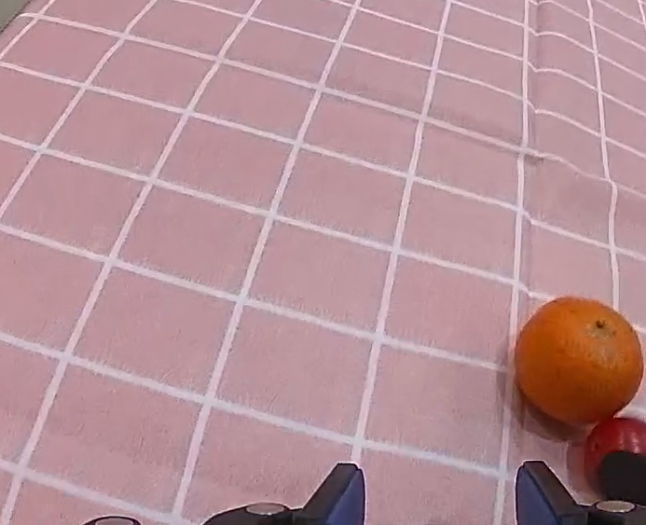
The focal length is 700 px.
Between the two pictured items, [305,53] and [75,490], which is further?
[305,53]

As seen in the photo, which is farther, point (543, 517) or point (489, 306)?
point (489, 306)

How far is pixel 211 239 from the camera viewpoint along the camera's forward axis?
0.783 feet

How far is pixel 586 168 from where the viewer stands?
307mm

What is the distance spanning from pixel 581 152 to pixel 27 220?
0.799 feet

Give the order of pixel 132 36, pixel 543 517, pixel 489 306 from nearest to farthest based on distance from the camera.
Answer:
pixel 543 517
pixel 489 306
pixel 132 36

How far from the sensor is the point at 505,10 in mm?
378

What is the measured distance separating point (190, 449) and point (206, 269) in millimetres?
64

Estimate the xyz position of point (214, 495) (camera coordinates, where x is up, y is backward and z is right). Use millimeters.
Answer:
(-64, -186, -32)

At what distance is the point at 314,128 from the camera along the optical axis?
11.09 inches

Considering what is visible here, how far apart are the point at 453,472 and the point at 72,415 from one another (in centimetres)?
11.6

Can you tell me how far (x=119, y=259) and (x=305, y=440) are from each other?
86 mm

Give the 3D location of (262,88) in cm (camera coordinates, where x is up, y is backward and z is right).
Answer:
(7.4, -29.0, -2.7)

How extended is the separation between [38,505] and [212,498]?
5.0 cm

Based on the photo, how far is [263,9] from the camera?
32.6 cm

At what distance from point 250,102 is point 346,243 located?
79 millimetres

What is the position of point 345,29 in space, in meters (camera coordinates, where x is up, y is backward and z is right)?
(0.114, -0.329, 0.008)

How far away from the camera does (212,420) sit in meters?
0.200

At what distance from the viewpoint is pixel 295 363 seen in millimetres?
217

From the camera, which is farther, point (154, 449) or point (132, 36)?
point (132, 36)

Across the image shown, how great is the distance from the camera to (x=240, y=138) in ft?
0.885

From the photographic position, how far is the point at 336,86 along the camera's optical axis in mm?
301

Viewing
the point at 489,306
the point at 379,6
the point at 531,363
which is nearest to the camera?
the point at 531,363
